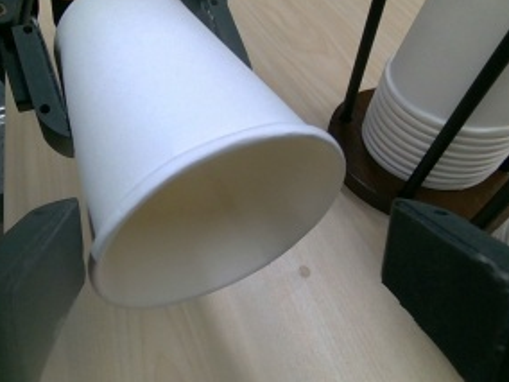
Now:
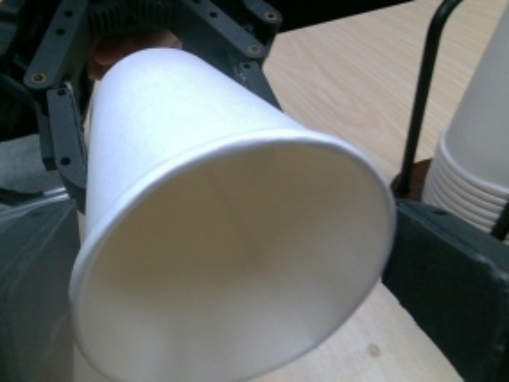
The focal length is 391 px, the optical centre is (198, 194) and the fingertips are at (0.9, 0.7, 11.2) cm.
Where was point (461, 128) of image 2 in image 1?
[405, 61]
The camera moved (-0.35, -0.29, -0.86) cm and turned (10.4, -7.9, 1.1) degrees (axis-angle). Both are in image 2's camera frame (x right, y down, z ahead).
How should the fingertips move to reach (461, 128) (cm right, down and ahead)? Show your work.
In image 1: (405, 61)
Lens distortion: small
With the camera's turn undone = (405, 61) rotated by (-10.4, 7.9, -1.1) degrees = (466, 124)
Disparity in x = 466 - 461 = 5 px, too small to triangulate
Depth ≈ 18.9 cm
Right of the camera ≈ 12.9 cm
Down from the camera ≈ -3.3 cm
From the fingertips = (right, down, depth) - fingertips = (12.9, -3.3, 18.9) - (0.9, 0.7, 11.2) = (12.0, -4.0, 7.7) cm
Between the fingers? no
